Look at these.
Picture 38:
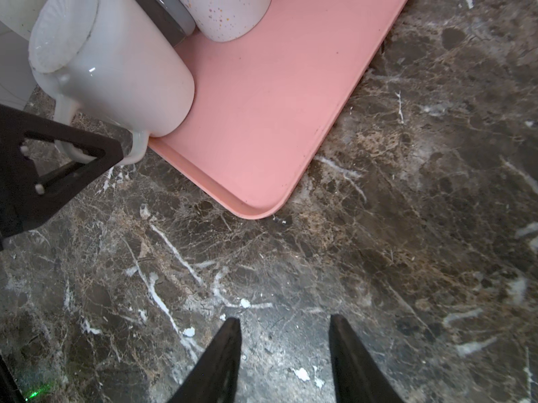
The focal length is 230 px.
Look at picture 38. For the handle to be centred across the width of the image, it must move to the right.
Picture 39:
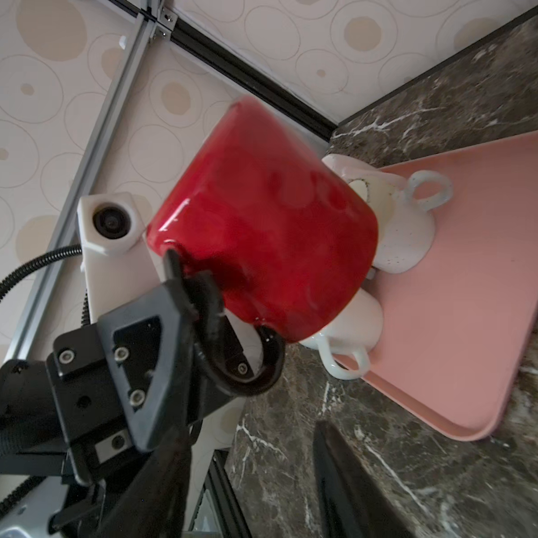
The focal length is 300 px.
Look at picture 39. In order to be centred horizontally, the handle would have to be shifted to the left.
